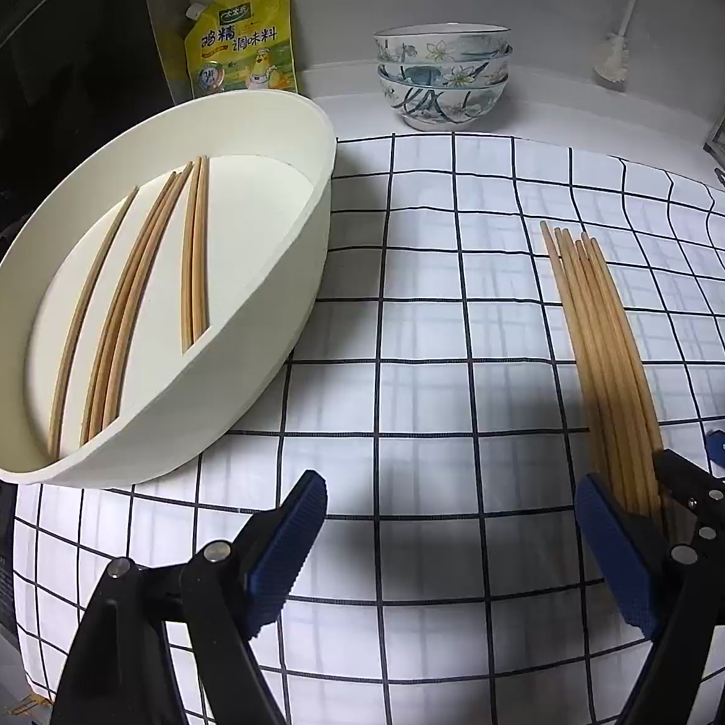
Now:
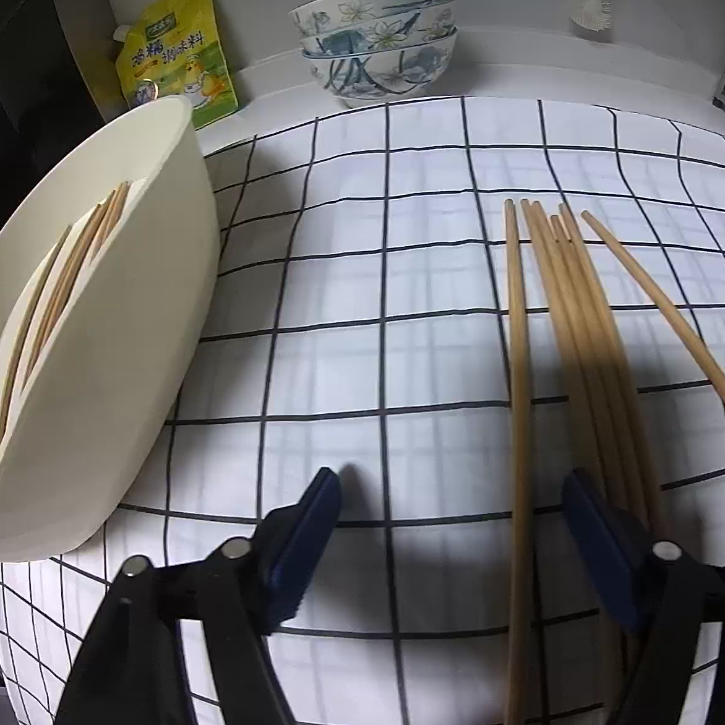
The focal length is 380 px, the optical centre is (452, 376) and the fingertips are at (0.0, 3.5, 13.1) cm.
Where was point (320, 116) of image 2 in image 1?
[396, 133]
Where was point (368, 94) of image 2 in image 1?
[433, 119]
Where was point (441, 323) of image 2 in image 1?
[505, 306]
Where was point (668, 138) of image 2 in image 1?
[662, 186]
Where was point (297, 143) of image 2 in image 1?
[376, 152]
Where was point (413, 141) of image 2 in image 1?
[474, 168]
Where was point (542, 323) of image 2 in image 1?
[572, 314]
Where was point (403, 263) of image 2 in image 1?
[474, 262]
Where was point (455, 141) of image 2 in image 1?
[505, 173]
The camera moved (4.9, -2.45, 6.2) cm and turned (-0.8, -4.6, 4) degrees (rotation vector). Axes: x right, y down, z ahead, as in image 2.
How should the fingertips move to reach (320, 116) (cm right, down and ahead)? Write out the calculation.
Match in image 1: (396, 133)
Lens distortion: too large to triangulate
Depth by eye ≈ 19.5 cm
Right of the camera ≈ -8.6 cm
Down from the camera ≈ -17.0 cm
From the fingertips = (right, down, depth) − fingertips = (-8.6, -17.0, 19.5) − (0.0, 3.5, 13.1) = (-8.6, -20.5, 6.4) cm
If I closed now, would that point be between the fingertips? no
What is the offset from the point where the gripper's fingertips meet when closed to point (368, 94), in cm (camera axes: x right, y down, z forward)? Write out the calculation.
Match in image 1: (433, 119)
Lens distortion: too large to triangulate
Depth by eye ≈ 21.0 cm
Right of the camera ≈ -5.9 cm
Down from the camera ≈ -20.0 cm
From the fingertips = (right, down, depth) − fingertips = (-5.9, -20.0, 21.0) − (0.0, 3.5, 13.1) = (-5.9, -23.5, 7.9) cm
If I closed now, would that point be between the fingertips? no
